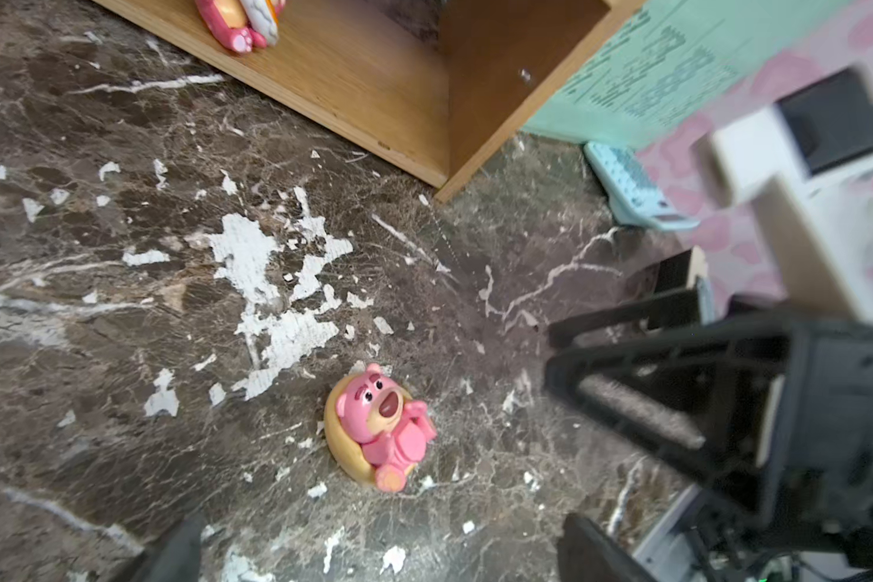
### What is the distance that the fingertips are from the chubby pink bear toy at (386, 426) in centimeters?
It measures 10.8 centimeters.

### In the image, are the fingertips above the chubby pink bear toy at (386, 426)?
No.

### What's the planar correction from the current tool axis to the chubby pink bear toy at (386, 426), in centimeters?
Move 0.1 centimeters right and 5.2 centimeters down.

